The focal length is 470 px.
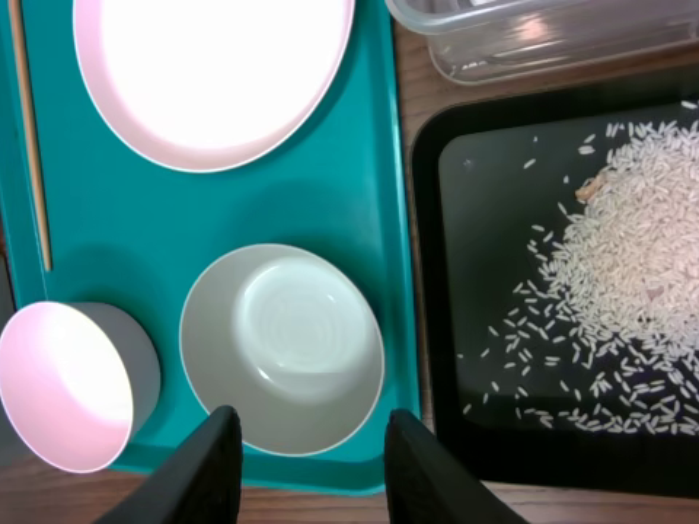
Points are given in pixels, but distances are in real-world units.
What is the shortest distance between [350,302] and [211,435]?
0.21 meters

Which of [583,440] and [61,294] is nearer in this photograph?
[583,440]

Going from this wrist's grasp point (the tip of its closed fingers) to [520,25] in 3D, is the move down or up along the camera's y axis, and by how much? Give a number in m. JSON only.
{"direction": "up", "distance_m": 0.126}

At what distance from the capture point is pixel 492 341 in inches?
10.74

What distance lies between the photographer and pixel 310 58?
0.27m

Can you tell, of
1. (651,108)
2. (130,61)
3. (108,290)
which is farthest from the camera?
(108,290)

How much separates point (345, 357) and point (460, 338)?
69 millimetres

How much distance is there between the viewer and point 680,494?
0.26 metres

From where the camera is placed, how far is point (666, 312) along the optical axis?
0.25 metres

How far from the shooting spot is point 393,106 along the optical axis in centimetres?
25.7

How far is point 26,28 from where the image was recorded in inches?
12.79

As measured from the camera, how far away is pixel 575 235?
0.25 meters

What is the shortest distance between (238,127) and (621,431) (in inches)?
10.86

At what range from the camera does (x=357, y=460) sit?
305 mm

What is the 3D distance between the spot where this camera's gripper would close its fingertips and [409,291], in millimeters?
180

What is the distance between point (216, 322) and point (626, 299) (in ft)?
0.75

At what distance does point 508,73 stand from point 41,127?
0.32 meters

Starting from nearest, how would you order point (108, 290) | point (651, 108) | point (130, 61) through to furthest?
point (651, 108) < point (130, 61) < point (108, 290)

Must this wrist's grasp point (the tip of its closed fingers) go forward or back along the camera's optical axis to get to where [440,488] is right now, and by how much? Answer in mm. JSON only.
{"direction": "back", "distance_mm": 31}

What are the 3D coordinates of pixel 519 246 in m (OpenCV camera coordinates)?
(0.090, -0.008, 0.262)

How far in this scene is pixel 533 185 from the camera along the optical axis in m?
0.26

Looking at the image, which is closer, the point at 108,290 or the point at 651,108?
the point at 651,108

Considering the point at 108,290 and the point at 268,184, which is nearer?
the point at 268,184

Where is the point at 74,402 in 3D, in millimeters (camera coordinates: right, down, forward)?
(-208, 106, 340)

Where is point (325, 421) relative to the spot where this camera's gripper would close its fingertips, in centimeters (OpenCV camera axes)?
(-0.6, 6.0, 18.6)

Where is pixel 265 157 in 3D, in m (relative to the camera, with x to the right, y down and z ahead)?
(-0.053, -0.065, 0.292)

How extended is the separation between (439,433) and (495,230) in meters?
0.12
